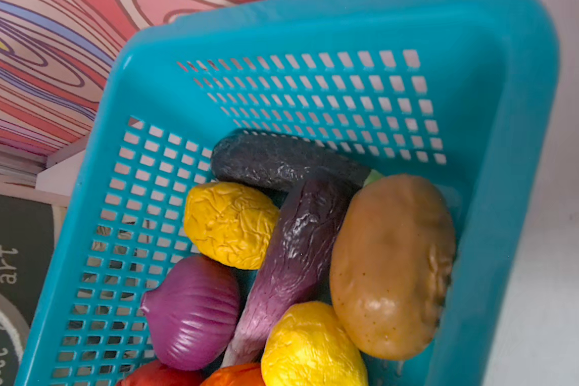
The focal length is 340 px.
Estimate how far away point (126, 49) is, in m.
0.208
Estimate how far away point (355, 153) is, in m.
0.209
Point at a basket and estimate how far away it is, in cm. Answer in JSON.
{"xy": [411, 77], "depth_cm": 13.9}
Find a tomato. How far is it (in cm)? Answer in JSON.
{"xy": [154, 384], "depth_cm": 21.8}
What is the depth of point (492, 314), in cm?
9.2
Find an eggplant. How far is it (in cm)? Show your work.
Position in the image: (293, 271)
Edge pixels: (261, 351), (329, 173)
Size in the image = sqrt((329 - 261)**2 + (351 - 173)**2) = 191 px
Physical size ~ 10.7 cm
Depth = focal length * physical size / size in the image = 340 * 10.7 / 191 = 19.0 cm
